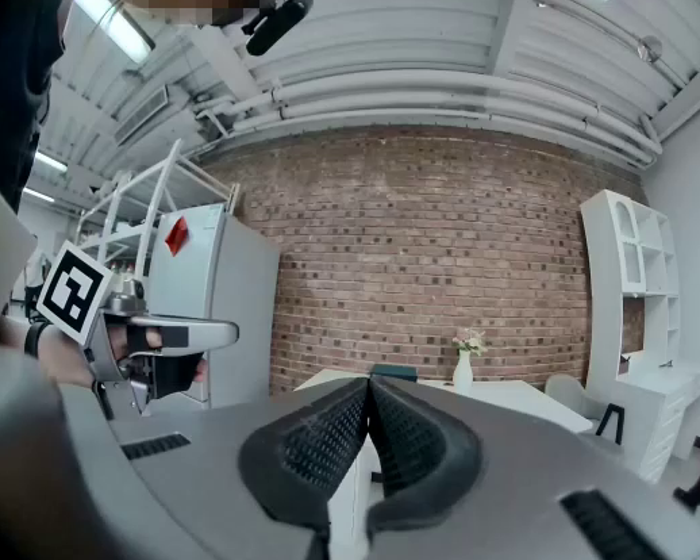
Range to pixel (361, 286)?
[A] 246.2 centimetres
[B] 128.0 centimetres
[B]
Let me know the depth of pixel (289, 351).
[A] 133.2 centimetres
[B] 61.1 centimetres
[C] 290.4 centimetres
[A]
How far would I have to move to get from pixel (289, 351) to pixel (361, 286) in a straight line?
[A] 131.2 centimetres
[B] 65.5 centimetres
[B]
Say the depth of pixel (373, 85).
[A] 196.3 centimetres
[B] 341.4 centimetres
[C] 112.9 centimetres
[C]
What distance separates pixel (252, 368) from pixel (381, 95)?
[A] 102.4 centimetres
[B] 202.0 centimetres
[B]
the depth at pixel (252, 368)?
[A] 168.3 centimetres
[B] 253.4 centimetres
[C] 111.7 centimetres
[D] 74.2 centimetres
[C]
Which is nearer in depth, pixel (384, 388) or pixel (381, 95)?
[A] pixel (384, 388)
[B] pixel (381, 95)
[A]
